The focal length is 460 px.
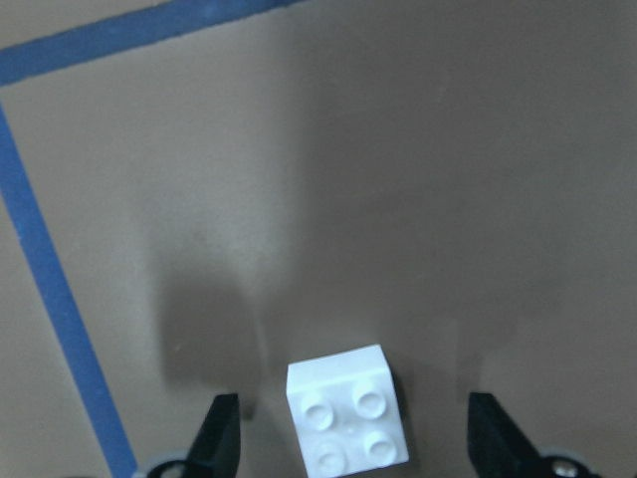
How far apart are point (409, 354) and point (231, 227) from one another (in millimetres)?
75

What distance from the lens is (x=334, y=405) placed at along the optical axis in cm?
14.3

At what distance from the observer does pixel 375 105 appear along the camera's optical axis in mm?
145

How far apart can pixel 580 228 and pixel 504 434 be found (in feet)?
0.244

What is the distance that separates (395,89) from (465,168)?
0.111 feet

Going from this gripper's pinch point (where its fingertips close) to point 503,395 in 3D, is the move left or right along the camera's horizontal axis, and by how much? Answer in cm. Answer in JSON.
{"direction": "right", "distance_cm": 5.2}

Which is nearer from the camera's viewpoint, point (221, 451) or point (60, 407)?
point (221, 451)

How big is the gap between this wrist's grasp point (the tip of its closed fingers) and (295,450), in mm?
29

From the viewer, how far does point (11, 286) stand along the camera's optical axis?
0.152 metres

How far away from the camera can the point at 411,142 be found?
0.484ft

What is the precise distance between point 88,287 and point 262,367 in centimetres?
6.4

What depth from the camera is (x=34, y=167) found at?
0.145 meters

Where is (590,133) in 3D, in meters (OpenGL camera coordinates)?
(0.087, 0.035, -0.149)

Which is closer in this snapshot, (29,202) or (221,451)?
(221,451)

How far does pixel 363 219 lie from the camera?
15.1cm

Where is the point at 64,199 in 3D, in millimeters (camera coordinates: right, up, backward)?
(-82, 13, -147)

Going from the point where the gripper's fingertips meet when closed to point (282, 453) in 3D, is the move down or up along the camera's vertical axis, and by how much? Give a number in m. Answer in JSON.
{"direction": "down", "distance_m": 0.019}

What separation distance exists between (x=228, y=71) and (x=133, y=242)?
62 mm

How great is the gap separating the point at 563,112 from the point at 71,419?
0.195 metres

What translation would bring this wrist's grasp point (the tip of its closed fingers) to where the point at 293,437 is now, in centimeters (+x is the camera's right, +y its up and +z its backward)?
(-2.2, -1.3, -0.5)

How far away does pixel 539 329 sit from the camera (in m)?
0.160

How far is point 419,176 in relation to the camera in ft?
0.491

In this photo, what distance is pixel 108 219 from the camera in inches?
5.87

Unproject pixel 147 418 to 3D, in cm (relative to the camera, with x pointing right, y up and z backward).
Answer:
(-6.1, -6.2, -16.1)
